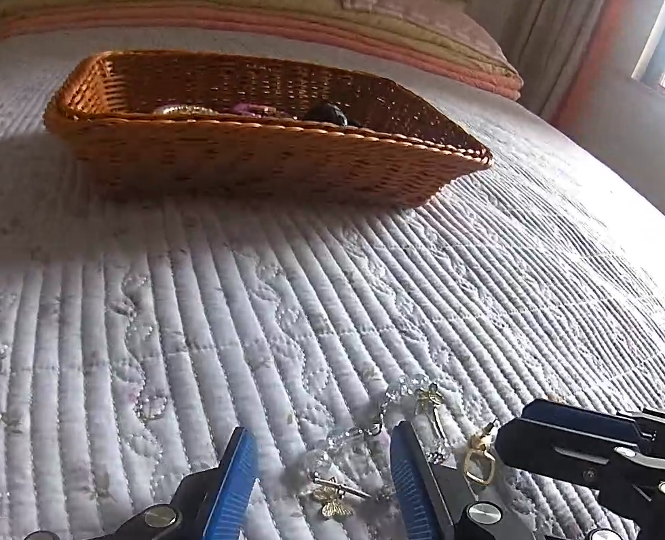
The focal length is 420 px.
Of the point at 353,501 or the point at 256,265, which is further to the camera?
the point at 256,265

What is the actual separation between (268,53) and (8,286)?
0.728 metres

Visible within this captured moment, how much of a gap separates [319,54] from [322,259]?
812 mm

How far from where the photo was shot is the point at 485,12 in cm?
185.6

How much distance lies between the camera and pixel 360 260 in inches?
9.37

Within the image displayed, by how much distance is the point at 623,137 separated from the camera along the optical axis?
1517 mm

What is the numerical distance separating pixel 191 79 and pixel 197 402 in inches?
11.27

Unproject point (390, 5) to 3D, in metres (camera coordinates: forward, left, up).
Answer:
(1.104, -0.178, 0.833)

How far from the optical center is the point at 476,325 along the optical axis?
22.0cm

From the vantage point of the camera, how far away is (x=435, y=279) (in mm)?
247

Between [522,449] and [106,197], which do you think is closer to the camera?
[522,449]

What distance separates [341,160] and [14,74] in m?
0.535

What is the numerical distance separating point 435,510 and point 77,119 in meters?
0.209

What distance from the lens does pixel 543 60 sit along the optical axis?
5.816 feet

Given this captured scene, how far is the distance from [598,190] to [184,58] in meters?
0.742

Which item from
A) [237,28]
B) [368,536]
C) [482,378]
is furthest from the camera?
[237,28]

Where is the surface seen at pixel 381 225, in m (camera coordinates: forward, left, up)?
(0.278, -0.032, 0.030)

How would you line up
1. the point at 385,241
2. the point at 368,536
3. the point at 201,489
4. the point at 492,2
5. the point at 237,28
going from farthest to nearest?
the point at 492,2 > the point at 237,28 > the point at 385,241 > the point at 368,536 > the point at 201,489

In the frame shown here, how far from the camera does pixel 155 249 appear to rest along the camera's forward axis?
19.7 cm

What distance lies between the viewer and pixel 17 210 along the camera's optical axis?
195mm

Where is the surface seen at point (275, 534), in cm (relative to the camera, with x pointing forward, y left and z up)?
(11.1, 1.8, -8.2)

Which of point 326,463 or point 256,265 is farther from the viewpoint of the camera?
point 256,265

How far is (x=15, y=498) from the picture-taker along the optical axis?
0.089m
